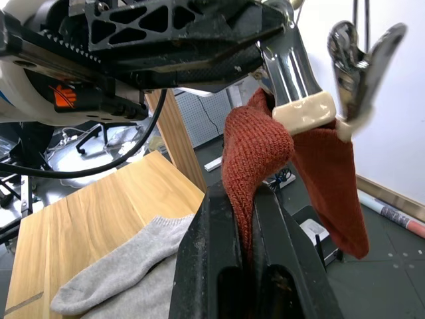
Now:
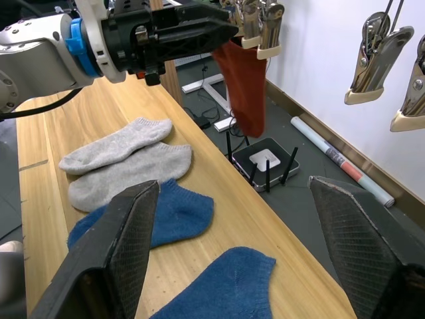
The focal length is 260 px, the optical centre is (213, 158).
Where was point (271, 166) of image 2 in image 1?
[321, 239]
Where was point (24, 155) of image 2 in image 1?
[17, 287]
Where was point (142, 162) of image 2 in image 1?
[163, 284]
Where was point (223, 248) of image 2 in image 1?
out of view
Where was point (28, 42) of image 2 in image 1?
out of view
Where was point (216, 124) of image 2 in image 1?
hidden
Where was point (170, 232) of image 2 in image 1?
out of view
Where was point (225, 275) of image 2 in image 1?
out of view
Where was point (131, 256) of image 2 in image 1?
on the gripper
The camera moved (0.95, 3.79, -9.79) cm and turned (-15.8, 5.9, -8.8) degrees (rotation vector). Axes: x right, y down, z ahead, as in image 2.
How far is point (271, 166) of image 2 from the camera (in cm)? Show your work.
Match in image 1: (321, 239)
Lens distortion: small
With the camera's turn undone = (321, 239) rotated by (15.8, -5.9, 8.8) degrees = (279, 176)
Disparity in y = 176 − 166 = 10 px
Pixels from centre = 176 − 158 = 18 px
Depth = (focal length × move down − pixels from centre × move ahead) ÷ disparity = (260 × 3.79 − 18 × (-9.79)) ÷ 10 = (985.4 − (-176.22)) ÷ 10 = 1161.62 ÷ 10 = 116.2 cm
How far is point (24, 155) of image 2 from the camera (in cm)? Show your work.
Match in image 1: (17, 287)
Lens distortion: small
With the camera's turn undone = (17, 287) rotated by (15.8, -5.9, 8.8) degrees = (-23, 182)
Disparity in x = -23 − 24 = -47 px
Pixels from centre = -23 − 213 = -236 px
Depth = (focal length × move right − pixels from centre × move ahead) ÷ disparity = (260 × 0.95 − (-236) × (-9.79)) ÷ (-47) = (247 − 2310.44) ÷ (-47) = -2063.44 ÷ (-47) = 43.9 cm
